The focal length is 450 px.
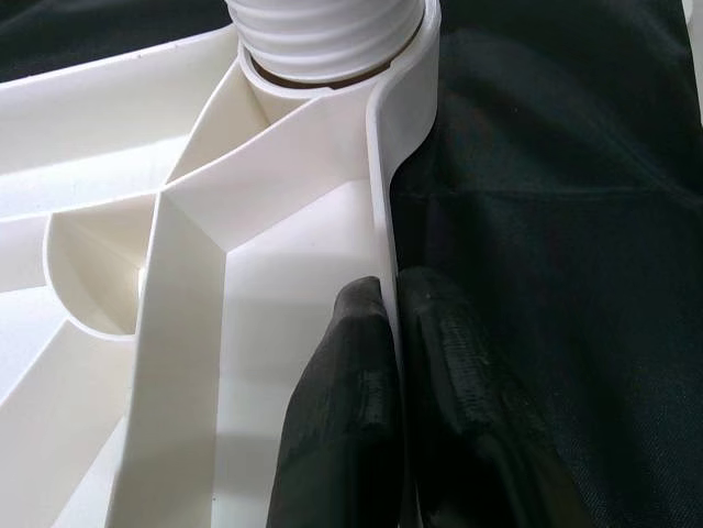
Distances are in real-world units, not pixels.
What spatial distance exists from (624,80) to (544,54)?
0.087 ft

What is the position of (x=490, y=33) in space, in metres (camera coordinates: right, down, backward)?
(0.047, -0.081, -0.156)

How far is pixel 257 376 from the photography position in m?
0.124

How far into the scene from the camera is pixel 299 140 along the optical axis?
0.397 ft

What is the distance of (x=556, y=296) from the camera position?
0.112m

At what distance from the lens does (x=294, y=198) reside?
0.139 meters

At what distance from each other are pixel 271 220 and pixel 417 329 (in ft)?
0.279

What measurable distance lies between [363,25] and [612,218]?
80mm

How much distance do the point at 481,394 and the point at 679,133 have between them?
112 mm

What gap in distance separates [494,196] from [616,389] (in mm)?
58

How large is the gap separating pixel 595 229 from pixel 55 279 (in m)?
0.149

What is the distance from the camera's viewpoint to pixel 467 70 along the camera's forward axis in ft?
0.498

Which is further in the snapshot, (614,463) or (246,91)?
(246,91)

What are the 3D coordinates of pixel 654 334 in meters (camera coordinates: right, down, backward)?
(0.068, 0.016, -0.102)

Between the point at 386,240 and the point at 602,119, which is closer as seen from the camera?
the point at 386,240

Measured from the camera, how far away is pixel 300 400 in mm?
65

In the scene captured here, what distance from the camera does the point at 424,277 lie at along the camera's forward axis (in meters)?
0.081

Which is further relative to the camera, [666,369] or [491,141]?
[491,141]

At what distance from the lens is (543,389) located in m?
0.102

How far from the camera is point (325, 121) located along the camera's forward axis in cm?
11.6

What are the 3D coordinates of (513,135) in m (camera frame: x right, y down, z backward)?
(0.048, -0.039, -0.137)
